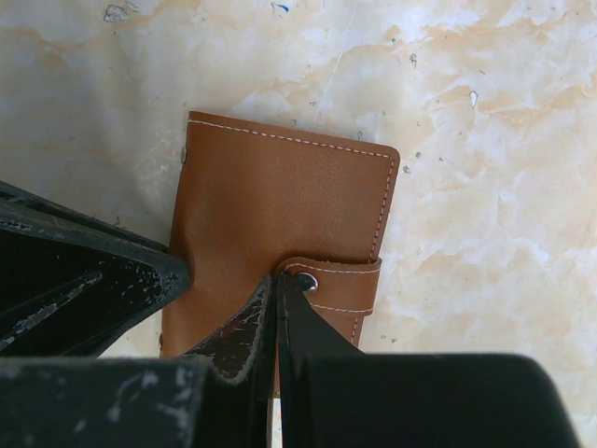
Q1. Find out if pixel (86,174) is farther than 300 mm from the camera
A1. no

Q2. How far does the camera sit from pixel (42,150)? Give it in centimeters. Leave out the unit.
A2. 14

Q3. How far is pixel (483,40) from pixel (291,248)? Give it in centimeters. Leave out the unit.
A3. 11

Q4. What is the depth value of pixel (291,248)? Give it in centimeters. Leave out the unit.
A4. 15

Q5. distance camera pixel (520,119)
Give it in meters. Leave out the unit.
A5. 0.17

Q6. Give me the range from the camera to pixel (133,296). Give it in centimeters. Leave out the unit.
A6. 12

